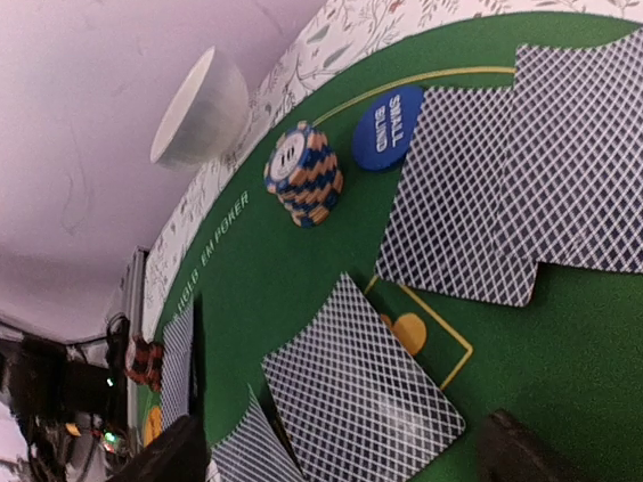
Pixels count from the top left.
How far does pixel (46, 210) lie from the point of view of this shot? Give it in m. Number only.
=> 0.455
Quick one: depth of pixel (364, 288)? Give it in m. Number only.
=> 0.159
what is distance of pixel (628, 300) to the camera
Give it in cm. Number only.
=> 8.0
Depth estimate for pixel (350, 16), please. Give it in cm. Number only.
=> 27.4
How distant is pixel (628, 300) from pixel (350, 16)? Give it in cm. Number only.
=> 28.1
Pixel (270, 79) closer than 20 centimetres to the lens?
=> No.
